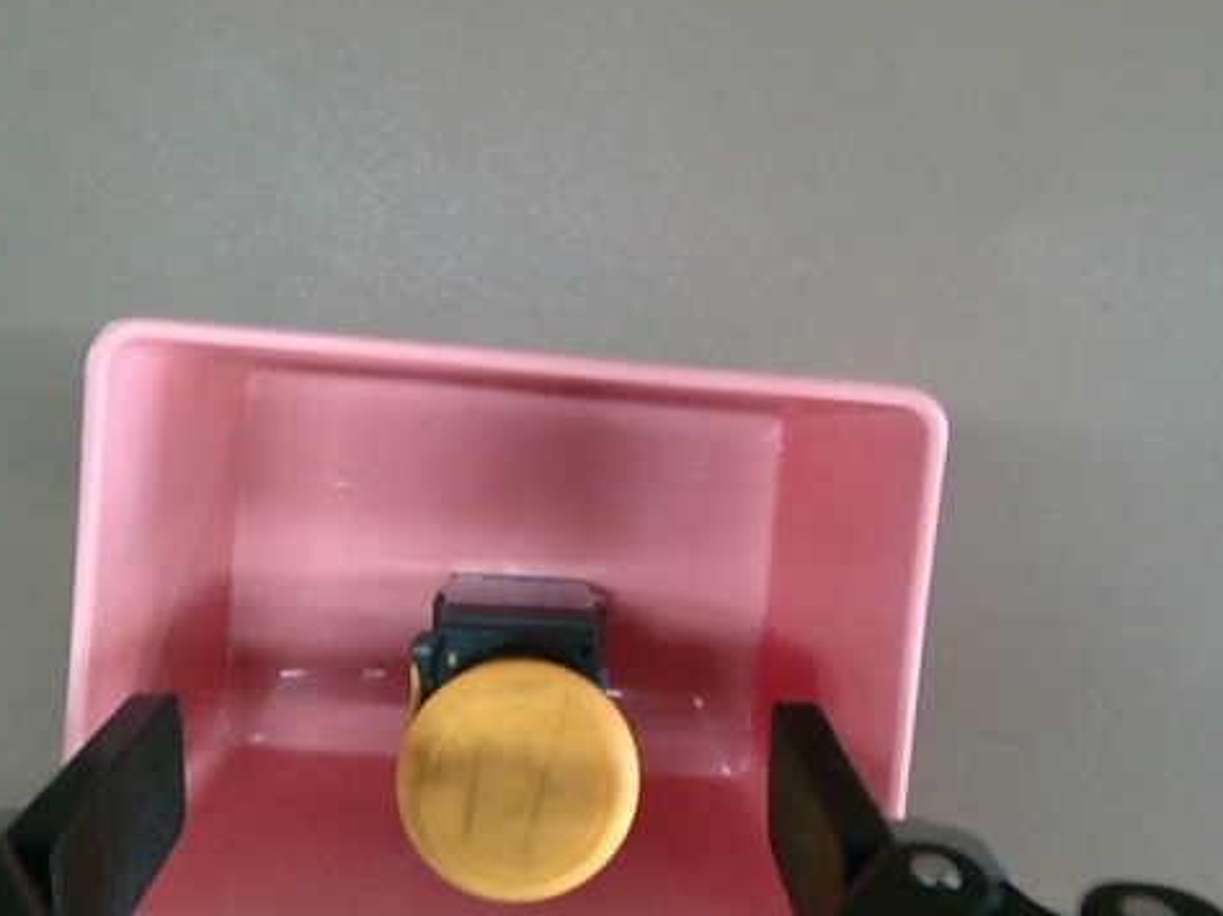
The width across the yellow cap located at (519, 772) works out to 38 millimeters.
Seen from the camera, of the yellow cap located at (519, 772) and the pink bin located at (290, 486) the further one is the pink bin.
